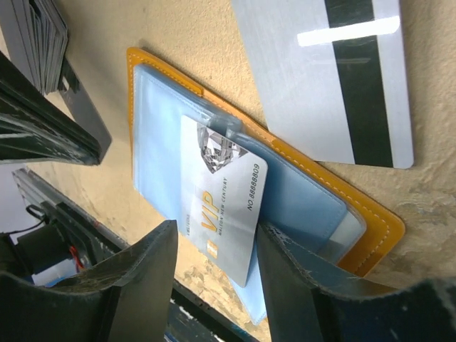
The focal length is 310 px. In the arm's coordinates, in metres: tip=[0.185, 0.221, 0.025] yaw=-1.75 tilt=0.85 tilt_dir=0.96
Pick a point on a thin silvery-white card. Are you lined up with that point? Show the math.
Thin silvery-white card: at (224, 171)
Going straight down, the gripper lands at: (229, 222)
Offset right in the picture ≈ -0.003 m
Offset up in the picture ≈ 0.028 m
Picture right, in the arm's axes = (cos(yaw), sin(yaw)) = (cos(-1.75), sin(-1.75)) = (-0.178, -0.984)
Picture up, in the arm's axes = (-sin(yaw), cos(yaw)) = (0.984, -0.178)
Move = offset right × picture right + offset up × picture up = -0.003 × (-0.178, -0.984) + 0.028 × (0.984, -0.178) = (0.028, -0.002) m
Goal = tip + move = (0.185, 0.221) + (0.028, -0.002) = (0.213, 0.219) m
Length of the move = √(0.028² + (-0.002)²) = 0.028 m
Lined up (within 0.02 m)? 0.028 ≥ 0.02, so no
